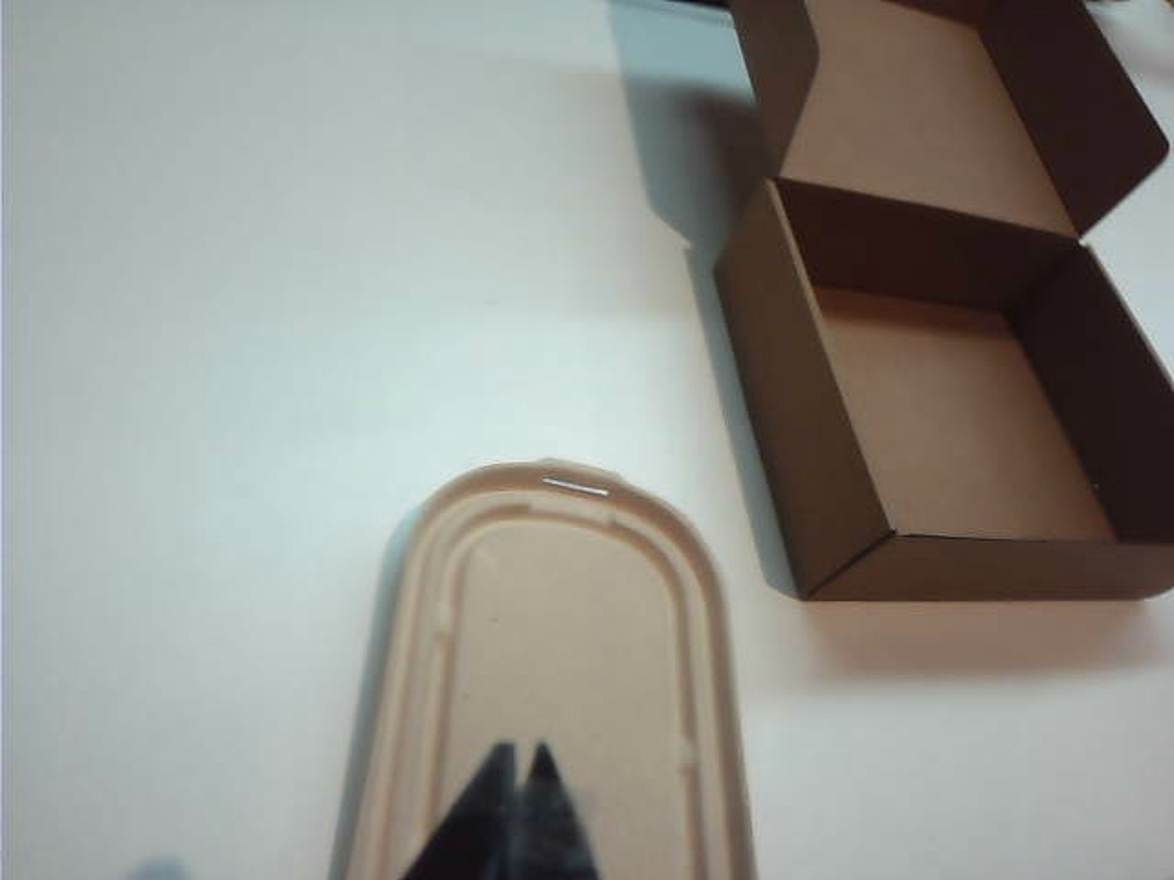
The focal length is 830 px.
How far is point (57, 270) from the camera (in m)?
0.308
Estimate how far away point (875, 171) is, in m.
0.436
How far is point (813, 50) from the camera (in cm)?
38.3
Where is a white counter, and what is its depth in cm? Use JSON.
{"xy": [239, 275], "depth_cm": 33.4}
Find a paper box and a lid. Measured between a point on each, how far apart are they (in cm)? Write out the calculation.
Paper box: pixel (943, 393), depth ≈ 44.3 cm
Lid: pixel (551, 681), depth ≈ 28.7 cm
Difference across the image ≈ 22.6 cm
Depth difference = 44.3 − 28.7 = 15.6 cm
Total distance = √(difference across the image² + depth difference²) = √(22.6² + 15.6²) = 27.5 cm
